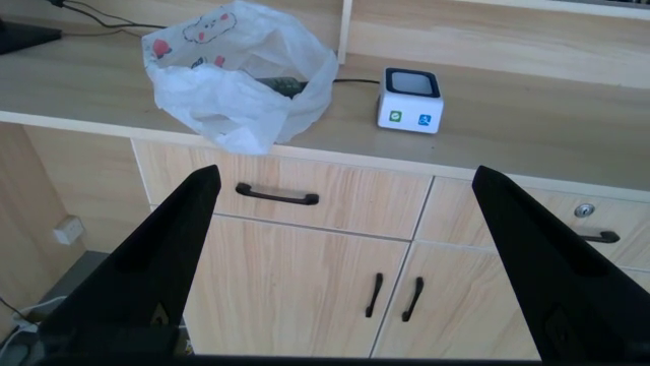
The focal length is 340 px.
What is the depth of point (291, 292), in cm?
65.6
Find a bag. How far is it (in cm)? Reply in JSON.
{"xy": [239, 75], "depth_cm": 41.6}
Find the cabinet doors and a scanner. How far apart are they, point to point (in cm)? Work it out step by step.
Cabinet doors: pixel (391, 295), depth ~ 63.0 cm
Scanner: pixel (412, 99), depth ~ 49.4 cm
Difference across the image ~ 32.8 cm
Depth difference = 63.0 - 49.4 = 13.6 cm
Distance = sqrt(difference across the image**2 + depth difference**2) = sqrt(32.8**2 + 13.6**2) = 35.5 cm
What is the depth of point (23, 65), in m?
0.60
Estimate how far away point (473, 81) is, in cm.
74.2
